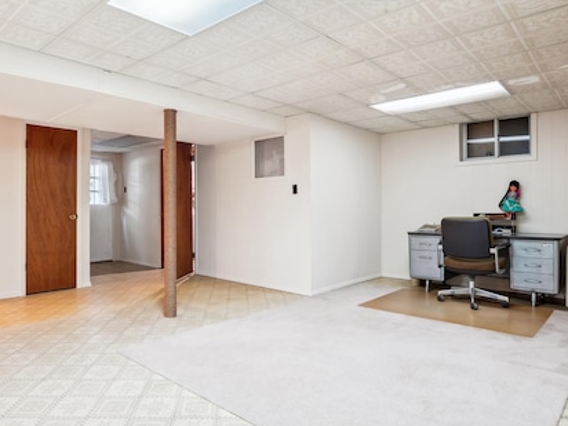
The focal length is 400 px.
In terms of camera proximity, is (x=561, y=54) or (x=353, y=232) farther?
(x=353, y=232)

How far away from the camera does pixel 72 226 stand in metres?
5.44

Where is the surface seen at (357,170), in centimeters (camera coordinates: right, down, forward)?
(112, -68, 644)

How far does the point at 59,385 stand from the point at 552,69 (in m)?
4.85

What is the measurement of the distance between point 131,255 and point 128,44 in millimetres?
6104

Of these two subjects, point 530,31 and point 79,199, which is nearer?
point 530,31

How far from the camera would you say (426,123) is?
6.18 m

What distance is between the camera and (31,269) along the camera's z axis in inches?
198

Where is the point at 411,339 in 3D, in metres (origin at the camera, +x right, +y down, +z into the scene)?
(1.09, 1.11, 3.73)

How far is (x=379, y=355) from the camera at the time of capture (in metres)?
3.31

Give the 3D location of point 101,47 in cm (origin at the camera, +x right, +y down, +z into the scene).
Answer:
(-146, -132, 295)

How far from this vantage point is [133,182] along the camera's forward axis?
8213 mm

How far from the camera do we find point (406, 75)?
3.95 meters

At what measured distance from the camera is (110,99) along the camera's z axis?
12.1 ft

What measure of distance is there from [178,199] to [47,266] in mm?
2311

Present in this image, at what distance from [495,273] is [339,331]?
2316 millimetres

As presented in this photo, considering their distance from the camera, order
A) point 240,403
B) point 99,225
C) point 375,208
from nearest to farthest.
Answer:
point 240,403 → point 375,208 → point 99,225

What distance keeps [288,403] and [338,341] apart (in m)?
1.25

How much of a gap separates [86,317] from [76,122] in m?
2.41

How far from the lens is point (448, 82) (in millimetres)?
4241

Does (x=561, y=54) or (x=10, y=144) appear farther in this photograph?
(x=10, y=144)

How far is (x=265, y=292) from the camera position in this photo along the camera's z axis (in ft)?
18.3

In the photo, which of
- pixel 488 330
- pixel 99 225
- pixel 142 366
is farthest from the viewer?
pixel 99 225
